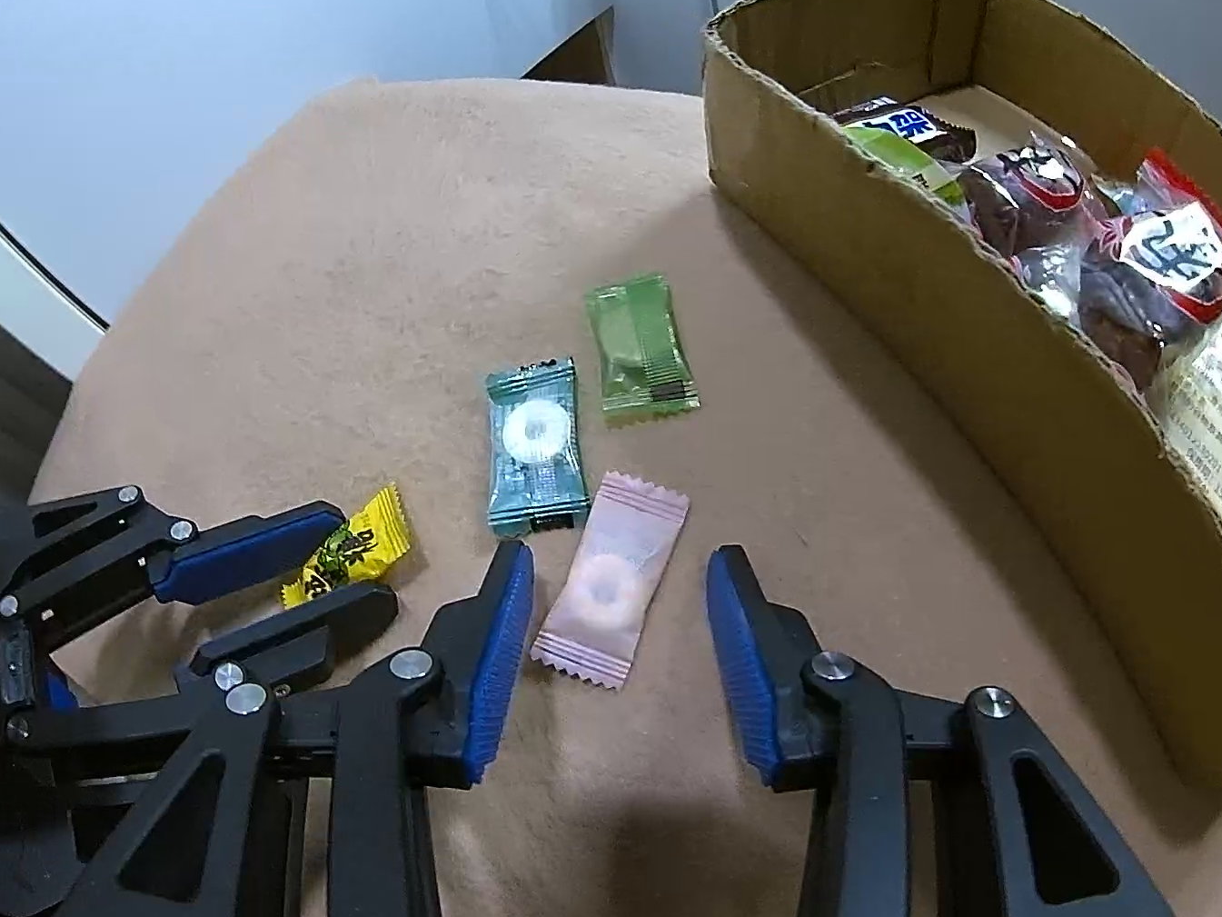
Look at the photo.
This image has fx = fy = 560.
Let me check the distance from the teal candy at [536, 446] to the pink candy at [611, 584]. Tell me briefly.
About 4.0 centimeters, straight-line.

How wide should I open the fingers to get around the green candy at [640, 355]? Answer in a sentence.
That'd be about 2.2 centimeters.

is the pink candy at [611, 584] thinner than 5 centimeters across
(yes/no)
Yes.

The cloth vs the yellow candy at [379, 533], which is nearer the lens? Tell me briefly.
Going with the yellow candy.

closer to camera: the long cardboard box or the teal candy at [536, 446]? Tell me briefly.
Closer: the long cardboard box

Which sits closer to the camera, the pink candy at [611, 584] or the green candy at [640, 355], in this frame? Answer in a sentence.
It's the pink candy.

